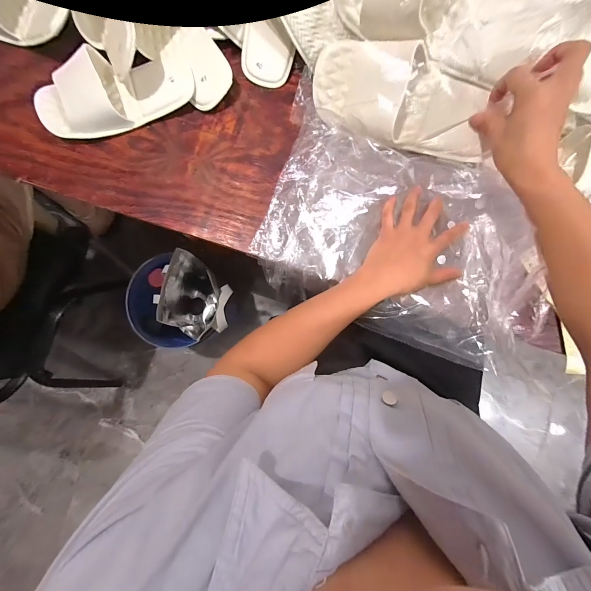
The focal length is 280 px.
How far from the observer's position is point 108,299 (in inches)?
42.58

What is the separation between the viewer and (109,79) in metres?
0.431

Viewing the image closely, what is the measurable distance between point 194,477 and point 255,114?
0.479 meters

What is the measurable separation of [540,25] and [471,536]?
50.3 cm

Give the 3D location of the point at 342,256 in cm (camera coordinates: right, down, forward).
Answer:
(7.0, -5.8, 41.4)

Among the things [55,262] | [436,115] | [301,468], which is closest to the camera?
[301,468]

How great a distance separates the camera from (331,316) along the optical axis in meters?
0.371

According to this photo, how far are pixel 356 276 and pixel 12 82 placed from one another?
2.068 ft

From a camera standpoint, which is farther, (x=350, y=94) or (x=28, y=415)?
(x=28, y=415)

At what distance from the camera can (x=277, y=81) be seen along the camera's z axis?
0.439 meters

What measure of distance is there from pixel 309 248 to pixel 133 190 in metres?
0.280

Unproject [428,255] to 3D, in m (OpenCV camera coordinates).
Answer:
(0.183, -0.055, 0.382)

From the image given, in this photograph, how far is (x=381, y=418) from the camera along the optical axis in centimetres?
25.5

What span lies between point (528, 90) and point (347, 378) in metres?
0.372

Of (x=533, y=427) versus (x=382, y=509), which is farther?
(x=533, y=427)

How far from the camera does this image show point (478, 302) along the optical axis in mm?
397

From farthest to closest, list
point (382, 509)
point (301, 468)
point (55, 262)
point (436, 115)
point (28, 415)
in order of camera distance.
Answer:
1. point (28, 415)
2. point (55, 262)
3. point (436, 115)
4. point (301, 468)
5. point (382, 509)

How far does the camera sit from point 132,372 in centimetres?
105.0

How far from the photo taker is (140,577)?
0.144 metres

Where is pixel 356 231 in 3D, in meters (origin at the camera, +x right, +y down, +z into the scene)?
(0.090, -0.094, 0.411)

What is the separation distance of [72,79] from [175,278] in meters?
0.513

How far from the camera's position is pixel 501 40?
32.8 cm

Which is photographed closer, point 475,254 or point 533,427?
point 475,254
